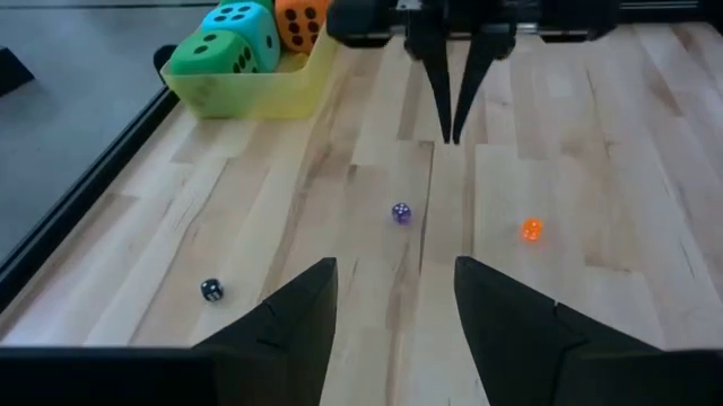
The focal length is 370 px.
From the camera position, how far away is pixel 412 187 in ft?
1.21

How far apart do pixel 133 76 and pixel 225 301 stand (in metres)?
2.67

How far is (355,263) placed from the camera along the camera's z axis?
1.045 feet

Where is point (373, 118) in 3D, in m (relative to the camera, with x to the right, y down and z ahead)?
(0.011, -0.106, 0.444)

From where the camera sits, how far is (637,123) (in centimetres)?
39.4

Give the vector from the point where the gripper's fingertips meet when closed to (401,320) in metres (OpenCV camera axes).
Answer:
(0.018, 0.069, 0.172)

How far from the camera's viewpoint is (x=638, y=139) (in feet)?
1.24

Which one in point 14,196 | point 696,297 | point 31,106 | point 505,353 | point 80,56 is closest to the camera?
point 505,353

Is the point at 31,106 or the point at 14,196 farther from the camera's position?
the point at 31,106

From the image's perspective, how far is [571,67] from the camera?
0.47 m

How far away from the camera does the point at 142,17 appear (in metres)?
2.98

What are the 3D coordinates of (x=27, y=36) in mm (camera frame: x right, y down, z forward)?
(-2704, -1364, 2915)

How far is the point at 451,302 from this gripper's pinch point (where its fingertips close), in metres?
0.20

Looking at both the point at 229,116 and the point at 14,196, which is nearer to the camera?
the point at 229,116

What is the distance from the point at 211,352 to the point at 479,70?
25.7 centimetres

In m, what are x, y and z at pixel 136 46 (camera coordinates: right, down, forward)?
(-1.667, -1.166, 2.643)

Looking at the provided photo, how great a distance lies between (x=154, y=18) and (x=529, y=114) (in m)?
3.46

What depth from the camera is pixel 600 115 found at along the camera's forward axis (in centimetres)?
40.8

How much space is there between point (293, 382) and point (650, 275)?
1.067 ft

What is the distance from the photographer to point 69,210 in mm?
374

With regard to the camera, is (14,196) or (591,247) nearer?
(591,247)

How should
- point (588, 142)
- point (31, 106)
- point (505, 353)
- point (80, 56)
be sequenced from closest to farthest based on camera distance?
1. point (505, 353)
2. point (588, 142)
3. point (31, 106)
4. point (80, 56)

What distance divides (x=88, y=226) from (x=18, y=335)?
114 mm

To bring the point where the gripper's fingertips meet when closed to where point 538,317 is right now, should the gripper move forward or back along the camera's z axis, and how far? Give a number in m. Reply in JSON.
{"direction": "back", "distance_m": 0.041}

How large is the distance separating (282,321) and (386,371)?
0.22 meters

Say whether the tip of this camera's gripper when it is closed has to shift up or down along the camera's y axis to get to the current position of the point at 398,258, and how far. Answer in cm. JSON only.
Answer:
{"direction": "down", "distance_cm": 2.6}

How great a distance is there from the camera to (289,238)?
0.34 meters
